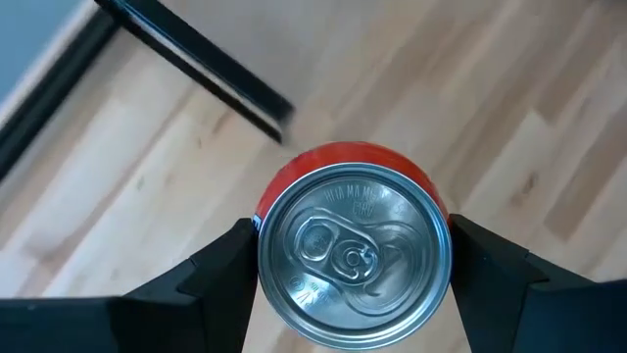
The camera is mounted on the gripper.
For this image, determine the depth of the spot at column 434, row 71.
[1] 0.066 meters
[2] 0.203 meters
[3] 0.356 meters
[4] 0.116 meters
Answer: [3]
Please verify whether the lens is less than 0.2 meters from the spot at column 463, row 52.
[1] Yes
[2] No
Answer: [2]
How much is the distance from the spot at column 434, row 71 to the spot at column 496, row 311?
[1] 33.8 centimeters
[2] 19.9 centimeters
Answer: [1]
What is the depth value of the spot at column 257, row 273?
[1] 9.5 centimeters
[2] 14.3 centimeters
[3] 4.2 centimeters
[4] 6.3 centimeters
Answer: [1]
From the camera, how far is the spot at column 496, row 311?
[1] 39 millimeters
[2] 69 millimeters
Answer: [2]
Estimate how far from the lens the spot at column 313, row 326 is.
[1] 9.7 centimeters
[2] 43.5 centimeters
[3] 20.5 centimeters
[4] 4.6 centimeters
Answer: [1]
